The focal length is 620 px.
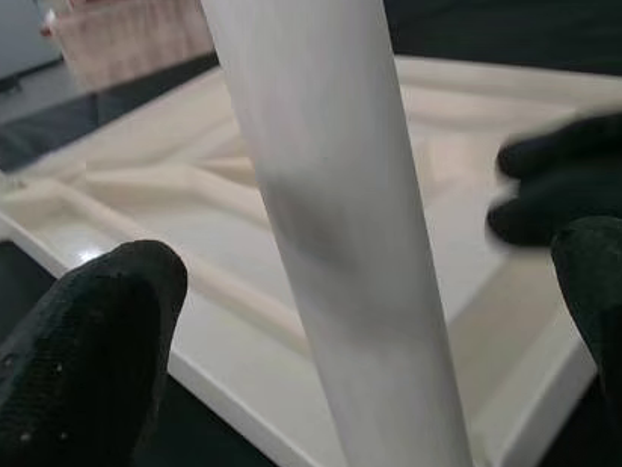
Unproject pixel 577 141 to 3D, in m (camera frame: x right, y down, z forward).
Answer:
(0.089, -0.031, 0.203)

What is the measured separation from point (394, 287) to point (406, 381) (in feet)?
0.11

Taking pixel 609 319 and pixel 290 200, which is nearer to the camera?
pixel 609 319

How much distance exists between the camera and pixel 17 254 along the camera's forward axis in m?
0.52

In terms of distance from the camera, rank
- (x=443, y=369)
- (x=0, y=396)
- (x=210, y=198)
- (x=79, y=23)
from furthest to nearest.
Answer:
(x=79, y=23)
(x=210, y=198)
(x=443, y=369)
(x=0, y=396)

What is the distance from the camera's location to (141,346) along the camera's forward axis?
84 mm

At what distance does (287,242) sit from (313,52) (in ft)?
0.15

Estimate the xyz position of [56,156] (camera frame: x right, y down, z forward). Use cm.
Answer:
(-24.0, -7.4, 59.4)

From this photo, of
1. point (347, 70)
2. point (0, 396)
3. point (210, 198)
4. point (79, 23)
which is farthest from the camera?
point (79, 23)

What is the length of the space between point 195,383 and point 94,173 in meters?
0.30

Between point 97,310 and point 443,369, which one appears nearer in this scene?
point 97,310

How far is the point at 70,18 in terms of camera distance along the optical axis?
144.7cm

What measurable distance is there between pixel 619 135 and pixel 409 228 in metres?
0.10

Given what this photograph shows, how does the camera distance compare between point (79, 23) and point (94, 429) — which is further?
point (79, 23)

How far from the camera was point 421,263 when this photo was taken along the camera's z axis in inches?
5.76

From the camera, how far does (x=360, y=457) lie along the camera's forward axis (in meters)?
0.19

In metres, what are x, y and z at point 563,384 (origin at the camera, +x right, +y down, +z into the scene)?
(0.105, 0.062, 0.259)

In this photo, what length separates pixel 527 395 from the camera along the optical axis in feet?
0.84

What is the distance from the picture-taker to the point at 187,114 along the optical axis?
1.934 ft

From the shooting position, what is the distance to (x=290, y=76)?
0.391ft

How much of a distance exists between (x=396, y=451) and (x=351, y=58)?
11.3 centimetres

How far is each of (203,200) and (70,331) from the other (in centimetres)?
41.1

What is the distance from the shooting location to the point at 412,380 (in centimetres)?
16.3
